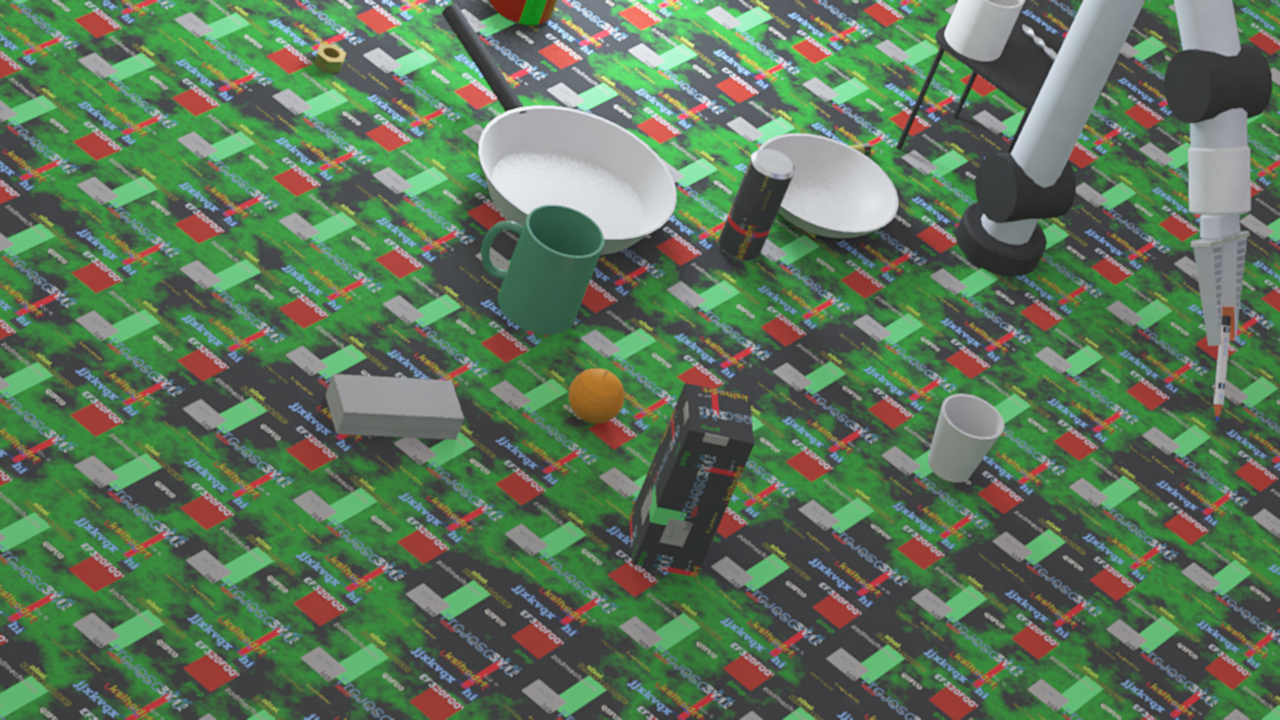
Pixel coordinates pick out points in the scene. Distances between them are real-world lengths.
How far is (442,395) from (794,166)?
0.738m

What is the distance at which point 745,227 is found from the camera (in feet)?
15.512

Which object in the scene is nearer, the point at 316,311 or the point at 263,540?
the point at 263,540

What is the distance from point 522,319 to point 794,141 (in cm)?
54.2

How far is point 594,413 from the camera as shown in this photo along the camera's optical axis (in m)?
4.423

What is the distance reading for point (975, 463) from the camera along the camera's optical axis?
14.943 ft

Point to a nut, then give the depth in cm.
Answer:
(329, 58), 478.7 cm

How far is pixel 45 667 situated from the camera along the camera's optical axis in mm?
3921

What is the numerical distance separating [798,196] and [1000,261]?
0.838 ft

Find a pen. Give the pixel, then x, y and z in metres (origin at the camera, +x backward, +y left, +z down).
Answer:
(1222,364), at (-4.596, -0.660, 0.005)

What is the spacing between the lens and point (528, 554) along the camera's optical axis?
4259mm

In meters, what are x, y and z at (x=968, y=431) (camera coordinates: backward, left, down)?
(-4.590, -0.372, 0.081)

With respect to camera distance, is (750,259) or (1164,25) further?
(1164,25)

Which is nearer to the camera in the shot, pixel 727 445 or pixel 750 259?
pixel 727 445

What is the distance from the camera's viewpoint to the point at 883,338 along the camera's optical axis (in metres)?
4.734

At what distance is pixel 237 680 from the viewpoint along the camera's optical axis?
3988 mm

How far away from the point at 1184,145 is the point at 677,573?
4.122 feet

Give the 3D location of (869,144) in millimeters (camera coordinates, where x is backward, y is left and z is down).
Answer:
(-5002, -283, -266)

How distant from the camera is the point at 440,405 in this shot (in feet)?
14.258
